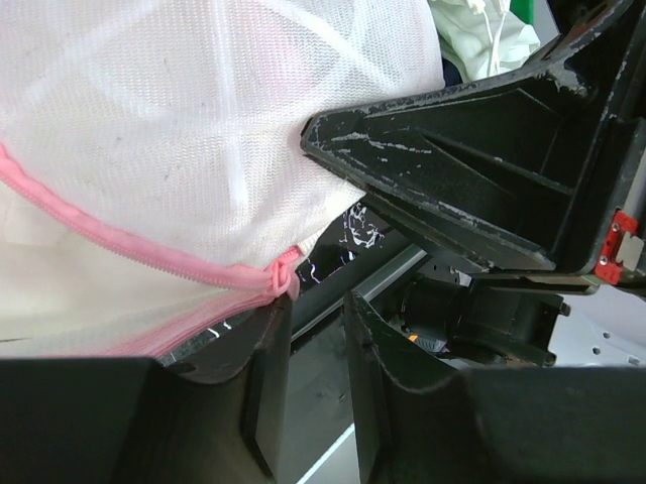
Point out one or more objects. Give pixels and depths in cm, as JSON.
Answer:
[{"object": "pink zip", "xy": [151, 247], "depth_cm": 11.0}]

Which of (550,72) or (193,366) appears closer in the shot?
(193,366)

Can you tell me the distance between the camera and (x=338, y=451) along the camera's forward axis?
397 millimetres

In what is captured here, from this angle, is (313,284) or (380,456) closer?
(380,456)

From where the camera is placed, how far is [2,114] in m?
0.10

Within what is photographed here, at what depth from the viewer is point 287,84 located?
0.11m

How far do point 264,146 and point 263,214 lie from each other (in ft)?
0.06

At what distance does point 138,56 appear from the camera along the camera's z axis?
3.94 inches

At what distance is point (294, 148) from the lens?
115mm

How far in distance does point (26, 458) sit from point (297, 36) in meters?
0.11

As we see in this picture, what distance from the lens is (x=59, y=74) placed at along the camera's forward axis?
0.10 metres

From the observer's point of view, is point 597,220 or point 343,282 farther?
point 343,282

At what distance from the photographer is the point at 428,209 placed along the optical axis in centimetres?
11.5

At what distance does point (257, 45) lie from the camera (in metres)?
0.11

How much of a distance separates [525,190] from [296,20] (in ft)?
0.28

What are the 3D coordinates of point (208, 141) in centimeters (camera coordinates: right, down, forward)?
(-3.1, -2.8, 10.6)

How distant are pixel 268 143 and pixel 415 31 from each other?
6.2 cm

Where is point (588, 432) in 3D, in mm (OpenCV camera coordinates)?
(21, 15, 31)
